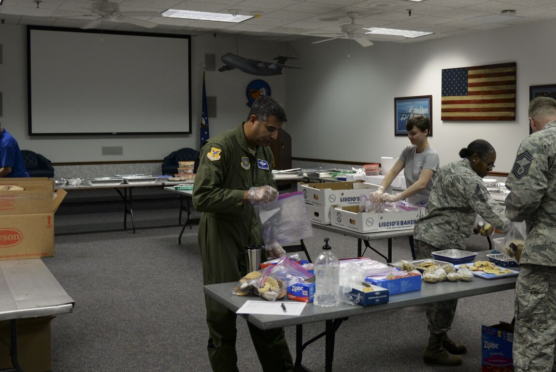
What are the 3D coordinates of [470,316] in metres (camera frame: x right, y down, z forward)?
(1.47, 0.99, 4.69)

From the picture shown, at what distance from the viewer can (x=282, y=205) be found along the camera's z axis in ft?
10.4

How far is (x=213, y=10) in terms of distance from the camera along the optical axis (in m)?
8.25

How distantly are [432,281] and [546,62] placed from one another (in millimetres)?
6299

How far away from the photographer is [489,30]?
348 inches

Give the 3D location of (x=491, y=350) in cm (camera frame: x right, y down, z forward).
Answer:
(119, 92, 341)

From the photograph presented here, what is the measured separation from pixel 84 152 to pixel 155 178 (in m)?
2.80

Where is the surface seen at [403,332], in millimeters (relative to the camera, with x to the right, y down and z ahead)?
(880, 1025, 4344)

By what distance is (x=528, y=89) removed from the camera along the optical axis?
27.4 feet

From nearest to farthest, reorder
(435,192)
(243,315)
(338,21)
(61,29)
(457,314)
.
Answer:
(243,315) < (435,192) < (457,314) < (338,21) < (61,29)

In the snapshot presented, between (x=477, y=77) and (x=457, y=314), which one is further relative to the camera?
(x=477, y=77)

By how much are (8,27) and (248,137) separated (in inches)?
373

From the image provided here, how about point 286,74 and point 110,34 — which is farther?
point 286,74

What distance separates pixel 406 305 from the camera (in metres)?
2.60

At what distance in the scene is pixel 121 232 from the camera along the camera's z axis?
8.95 metres

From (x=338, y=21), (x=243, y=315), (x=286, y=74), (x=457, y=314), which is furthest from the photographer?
(x=286, y=74)

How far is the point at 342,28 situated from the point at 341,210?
436 centimetres

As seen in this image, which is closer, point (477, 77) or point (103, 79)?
point (477, 77)

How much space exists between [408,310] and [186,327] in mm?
1707

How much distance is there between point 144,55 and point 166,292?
7.46 meters

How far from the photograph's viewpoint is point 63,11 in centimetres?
848

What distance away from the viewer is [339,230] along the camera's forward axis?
185 inches

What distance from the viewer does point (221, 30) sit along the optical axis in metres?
10.8
